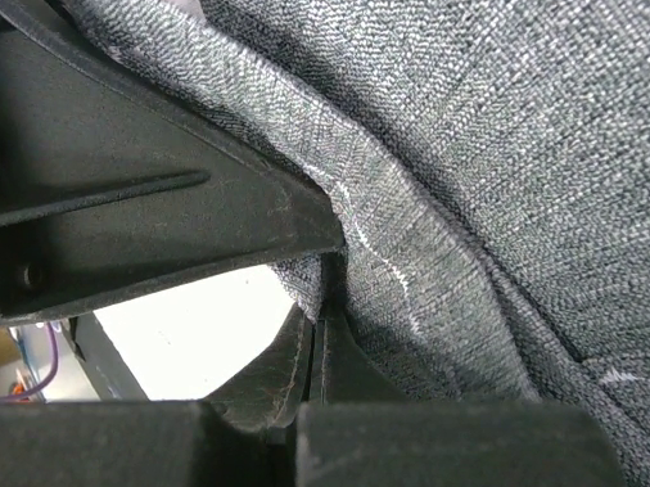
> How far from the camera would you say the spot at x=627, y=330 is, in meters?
0.078 m
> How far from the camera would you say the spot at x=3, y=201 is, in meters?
0.111 m
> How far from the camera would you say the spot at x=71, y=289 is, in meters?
0.118 m
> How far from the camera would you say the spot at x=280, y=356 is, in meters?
0.100 m
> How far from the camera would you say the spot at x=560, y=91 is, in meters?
0.068 m
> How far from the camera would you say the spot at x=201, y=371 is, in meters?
0.264 m
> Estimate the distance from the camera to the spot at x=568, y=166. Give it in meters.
0.073 m
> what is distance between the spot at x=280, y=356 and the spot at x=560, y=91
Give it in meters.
0.067 m
